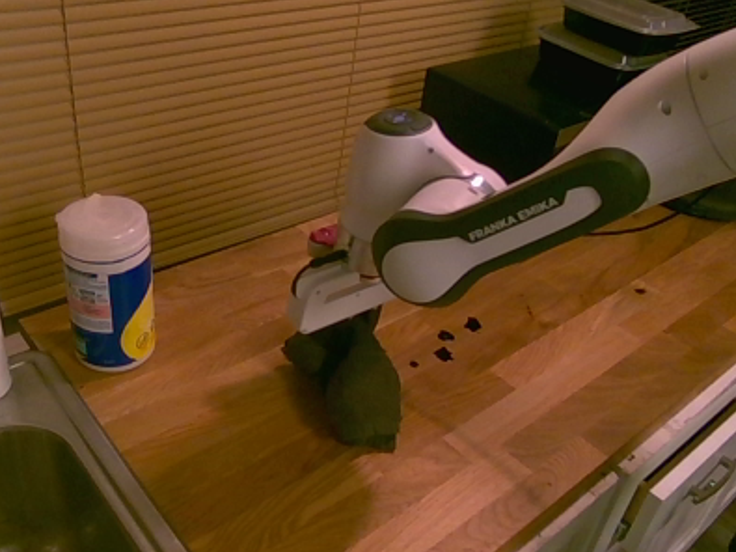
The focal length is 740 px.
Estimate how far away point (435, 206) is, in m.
0.692
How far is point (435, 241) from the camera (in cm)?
66.0
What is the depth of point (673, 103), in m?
0.567
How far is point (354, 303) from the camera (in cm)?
87.2
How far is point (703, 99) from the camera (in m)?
0.552
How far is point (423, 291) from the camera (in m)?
0.683
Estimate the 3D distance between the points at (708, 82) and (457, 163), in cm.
24.3
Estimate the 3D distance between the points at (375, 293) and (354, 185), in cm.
16.3
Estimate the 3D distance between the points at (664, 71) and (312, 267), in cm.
39.1
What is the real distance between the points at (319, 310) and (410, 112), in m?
0.241
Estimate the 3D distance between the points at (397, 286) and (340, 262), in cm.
14.8
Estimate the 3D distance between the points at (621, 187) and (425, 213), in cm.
17.1
